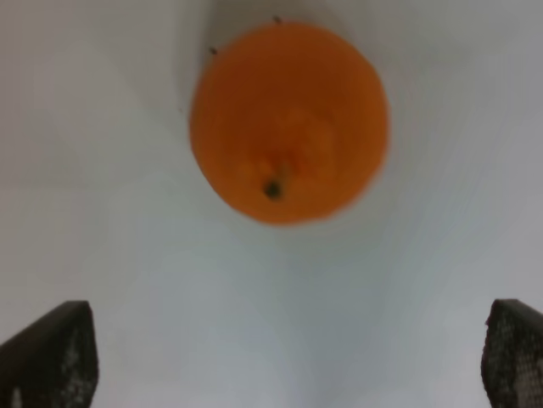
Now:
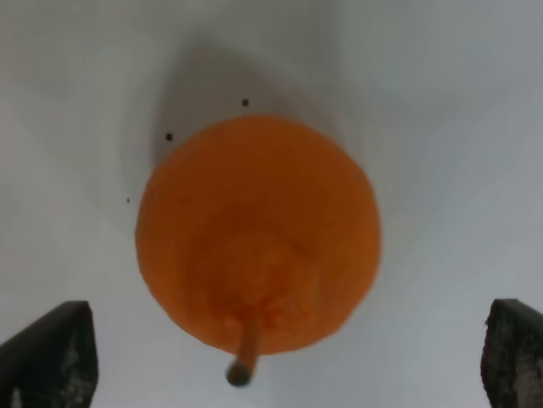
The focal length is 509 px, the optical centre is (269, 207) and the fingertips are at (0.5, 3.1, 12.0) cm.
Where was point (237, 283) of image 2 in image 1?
[271, 135]
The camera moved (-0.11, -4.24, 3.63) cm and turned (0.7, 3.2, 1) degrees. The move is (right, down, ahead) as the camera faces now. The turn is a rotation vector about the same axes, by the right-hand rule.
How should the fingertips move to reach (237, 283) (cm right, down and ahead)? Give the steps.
Match in image 1: (271, 135)
Lens distortion: small
Corrected for the turn = (271, 135) rotated by (-0.7, -3.2, -1) degrees = (241, 141)
Disparity in y = 141 - 283 = -142 px
Pixels from centre = 141 - 207 = -66 px
Depth = (focal length * move down - pixels from centre * move ahead) / disparity = (509 * (-4.24) - (-66) * 3.63) / (-142) = (-2158.16 - (-239.58)) / (-142) = -1918.58 / (-142) = 13.5 cm
Right of the camera = (x - centre x) * depth / focal length = (237 - 269) * 13.5 / 509 = -0.8 cm
Down from the camera = (y - centre y) * depth / focal length = (283 - 207) * 13.5 / 509 = 2.0 cm
Offset = (right, down, depth) - fingertips = (-0.8, 2.0, 13.5) - (0.5, 3.1, 12.0) = (-1.3, -1.1, 1.5) cm
Between the fingers? no
